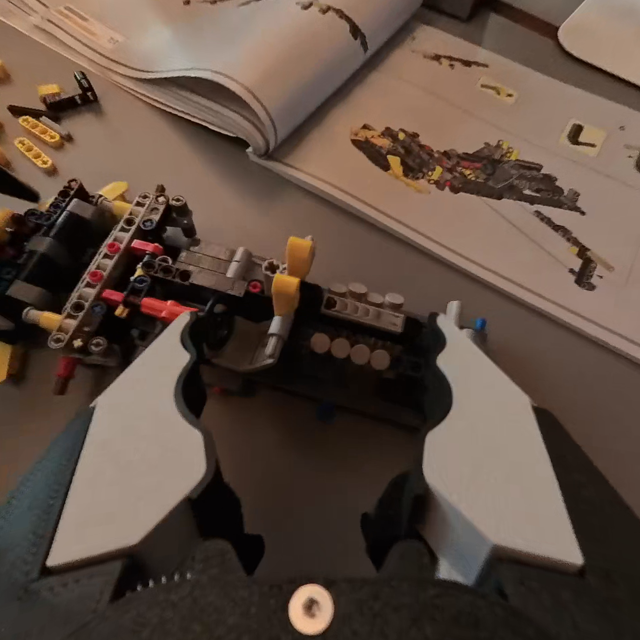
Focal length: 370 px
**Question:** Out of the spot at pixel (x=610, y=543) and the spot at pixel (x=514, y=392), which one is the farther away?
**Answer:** spot at pixel (x=514, y=392)

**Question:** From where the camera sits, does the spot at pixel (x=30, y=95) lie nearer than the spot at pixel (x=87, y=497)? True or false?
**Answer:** false

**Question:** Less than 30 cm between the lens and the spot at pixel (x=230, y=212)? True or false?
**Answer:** true

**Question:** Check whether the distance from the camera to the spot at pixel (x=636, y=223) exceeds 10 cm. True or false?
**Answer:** true

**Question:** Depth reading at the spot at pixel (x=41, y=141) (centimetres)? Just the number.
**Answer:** 24.1

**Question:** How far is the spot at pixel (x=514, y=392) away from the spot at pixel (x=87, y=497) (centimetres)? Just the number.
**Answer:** 9.5

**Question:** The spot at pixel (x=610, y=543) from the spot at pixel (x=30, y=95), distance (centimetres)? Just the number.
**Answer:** 36.0

